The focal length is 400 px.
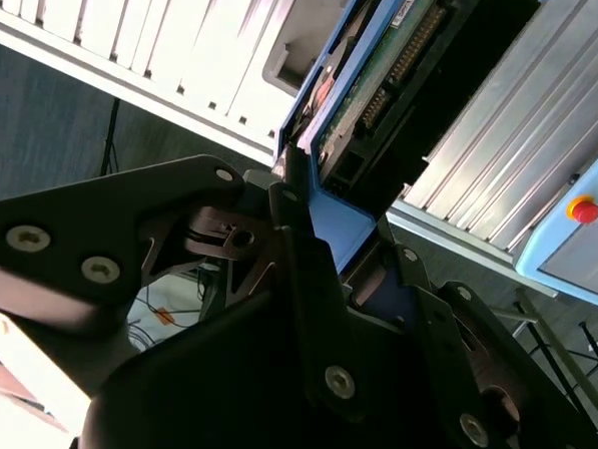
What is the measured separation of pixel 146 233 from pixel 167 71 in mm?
422

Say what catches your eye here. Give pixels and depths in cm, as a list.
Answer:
- disk [382, 62]: 12.8 cm

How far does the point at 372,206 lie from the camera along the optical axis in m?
0.134

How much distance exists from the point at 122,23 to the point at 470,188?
0.475 metres

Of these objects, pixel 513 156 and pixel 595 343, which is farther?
pixel 595 343

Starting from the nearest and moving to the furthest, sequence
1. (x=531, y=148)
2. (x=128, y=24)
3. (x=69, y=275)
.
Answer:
(x=69, y=275), (x=128, y=24), (x=531, y=148)

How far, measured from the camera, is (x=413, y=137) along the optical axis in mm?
122

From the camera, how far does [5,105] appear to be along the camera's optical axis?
126.9cm

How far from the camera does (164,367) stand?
0.061 m

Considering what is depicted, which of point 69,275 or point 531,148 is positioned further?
point 531,148

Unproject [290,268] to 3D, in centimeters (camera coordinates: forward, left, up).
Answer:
(8.7, 0.2, -0.9)

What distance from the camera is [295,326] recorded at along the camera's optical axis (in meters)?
0.074

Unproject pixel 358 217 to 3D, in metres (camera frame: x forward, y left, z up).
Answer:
(0.131, -0.020, 0.002)

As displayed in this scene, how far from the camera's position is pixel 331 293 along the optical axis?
0.279ft

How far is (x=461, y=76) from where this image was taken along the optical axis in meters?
0.112

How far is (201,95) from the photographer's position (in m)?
0.468

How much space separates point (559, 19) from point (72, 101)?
4.346 feet

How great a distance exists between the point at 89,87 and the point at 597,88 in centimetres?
130.6
